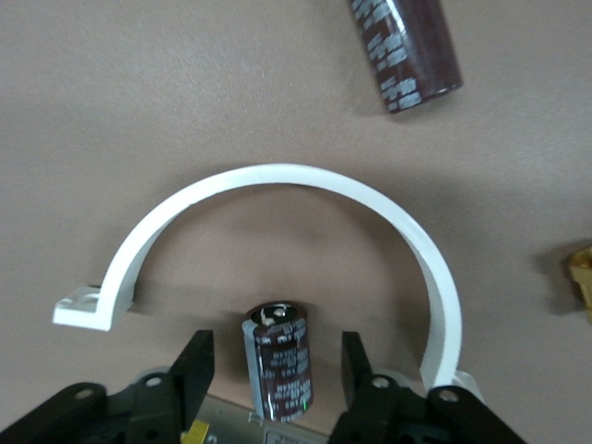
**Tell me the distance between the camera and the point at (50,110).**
0.158 m

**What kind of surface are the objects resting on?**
A plain beige surface

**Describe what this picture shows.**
A black two-fingered gripper is near a small dark brown cylinder with pale printing and a white arched piece, with another brown cylinder at the top and part of a yellowish object at the right edge.

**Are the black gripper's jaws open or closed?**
The black gripper's jaws are open.

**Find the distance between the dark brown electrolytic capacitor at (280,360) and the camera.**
0.153 m

